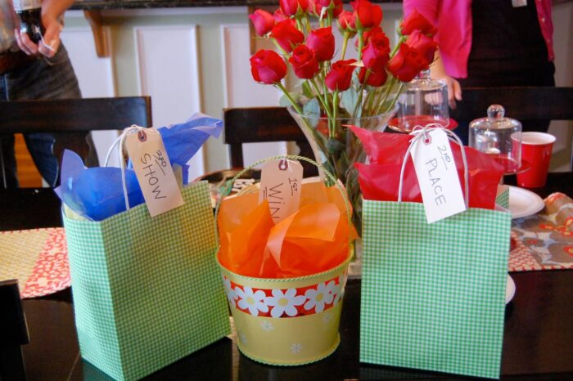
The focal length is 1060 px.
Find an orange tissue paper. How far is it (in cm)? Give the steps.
Location: (284, 237)
Endpoints: (220, 242), (353, 227)
Span in the image = sqrt((353 - 220)^2 + (242 - 227)^2) = 134 px
True span ≈ 17.7 cm
Distance = focal length * true span / span in the image = 1060 * 17.7 / 134 = 140.0 cm
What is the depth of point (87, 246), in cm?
133.9
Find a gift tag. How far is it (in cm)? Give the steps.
Location: (437, 176)
Endpoints: (429, 130), (444, 217)
Span in the image = sqrt((444 - 429)^2 + (217 - 130)^2) = 88 px
True span ≈ 11.2 cm
Distance = focal length * true span / span in the image = 1060 * 11.2 / 88 = 134.9 cm
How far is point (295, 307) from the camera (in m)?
1.377
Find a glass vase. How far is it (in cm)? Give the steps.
Location: (340, 149)
Endpoints: (329, 118), (360, 234)
Span in the image = sqrt((360 - 329)^2 + (234 - 118)^2) = 120 px
True span ≈ 18.5 cm
Distance = focal length * true span / span in the image = 1060 * 18.5 / 120 = 163.4 cm
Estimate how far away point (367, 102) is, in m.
1.645
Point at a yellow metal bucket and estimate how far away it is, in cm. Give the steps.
Location: (287, 316)
Endpoints: (233, 317), (340, 312)
Span in the image = sqrt((340 - 233)^2 + (317 - 312)^2) = 107 px
True span ≈ 14.1 cm
Distance = focal length * true span / span in the image = 1060 * 14.1 / 107 = 139.7 cm
